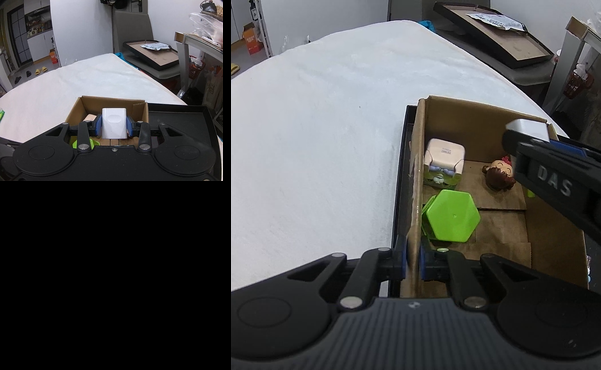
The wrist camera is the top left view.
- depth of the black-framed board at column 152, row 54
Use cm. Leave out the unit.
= 66.6
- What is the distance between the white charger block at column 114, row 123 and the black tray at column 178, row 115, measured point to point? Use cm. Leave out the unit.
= 26.2
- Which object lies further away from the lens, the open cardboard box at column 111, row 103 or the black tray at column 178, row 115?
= black tray
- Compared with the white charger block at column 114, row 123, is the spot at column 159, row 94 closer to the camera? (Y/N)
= N
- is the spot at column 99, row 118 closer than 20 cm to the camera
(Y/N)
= Y
